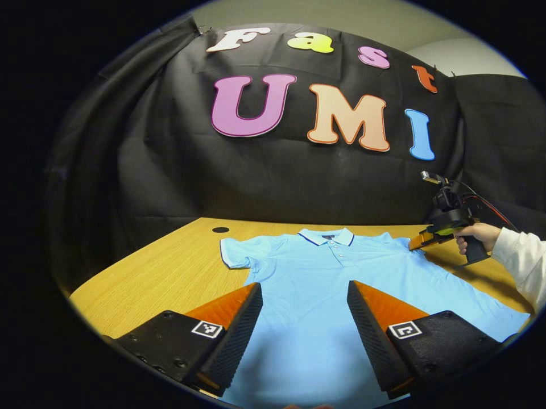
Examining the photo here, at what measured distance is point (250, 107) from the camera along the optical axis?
586 mm

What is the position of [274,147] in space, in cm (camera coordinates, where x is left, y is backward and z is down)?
(-0.1, -61.6, -22.6)

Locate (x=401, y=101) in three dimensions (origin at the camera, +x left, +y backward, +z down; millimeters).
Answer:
(-544, -538, -549)

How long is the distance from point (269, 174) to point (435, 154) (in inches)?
29.45

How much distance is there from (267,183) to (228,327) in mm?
586

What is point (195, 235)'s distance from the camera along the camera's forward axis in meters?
0.48

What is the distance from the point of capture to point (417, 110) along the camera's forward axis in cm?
53.1

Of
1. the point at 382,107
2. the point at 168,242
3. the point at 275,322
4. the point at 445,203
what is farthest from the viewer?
the point at 382,107

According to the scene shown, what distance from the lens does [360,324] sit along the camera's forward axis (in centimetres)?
8.5

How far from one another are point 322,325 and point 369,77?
0.97 metres

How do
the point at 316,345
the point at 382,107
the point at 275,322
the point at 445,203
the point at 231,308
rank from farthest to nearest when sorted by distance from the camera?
the point at 382,107 → the point at 445,203 → the point at 275,322 → the point at 316,345 → the point at 231,308

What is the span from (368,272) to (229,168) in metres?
0.56

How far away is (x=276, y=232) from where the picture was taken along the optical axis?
0.56 meters

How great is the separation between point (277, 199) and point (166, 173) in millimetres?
456

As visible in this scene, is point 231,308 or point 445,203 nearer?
point 231,308

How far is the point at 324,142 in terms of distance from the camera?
0.60 meters

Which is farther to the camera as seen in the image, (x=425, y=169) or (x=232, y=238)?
(x=425, y=169)

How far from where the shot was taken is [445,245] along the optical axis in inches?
13.53

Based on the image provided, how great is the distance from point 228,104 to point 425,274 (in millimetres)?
824

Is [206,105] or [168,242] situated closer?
[168,242]

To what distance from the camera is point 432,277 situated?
21.2 centimetres

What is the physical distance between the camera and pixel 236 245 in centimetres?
41.6

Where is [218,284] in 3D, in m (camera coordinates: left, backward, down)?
(0.094, -0.260, 0.143)
